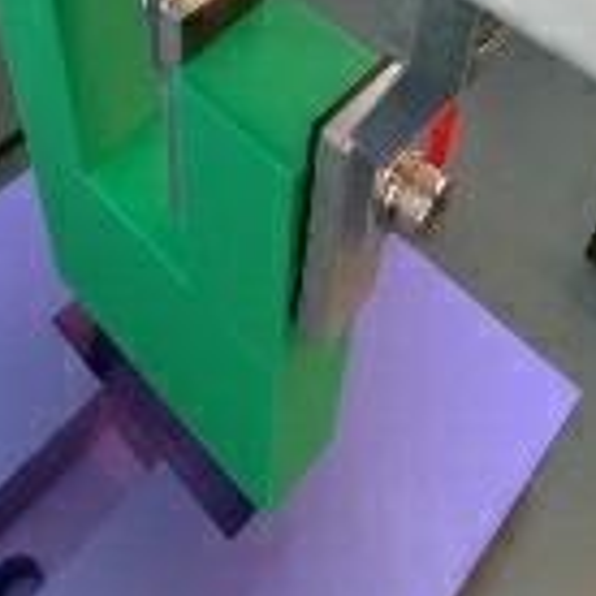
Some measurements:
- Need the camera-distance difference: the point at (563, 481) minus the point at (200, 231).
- With the point at (200, 231) set to zero depth, the point at (563, 481) sits at 169 millimeters.
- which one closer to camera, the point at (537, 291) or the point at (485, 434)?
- Measured from the camera, the closer of the point at (537, 291) and the point at (485, 434) is the point at (485, 434).
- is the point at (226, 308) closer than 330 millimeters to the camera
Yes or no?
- Yes.
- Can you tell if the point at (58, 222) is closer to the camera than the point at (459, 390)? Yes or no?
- Yes.
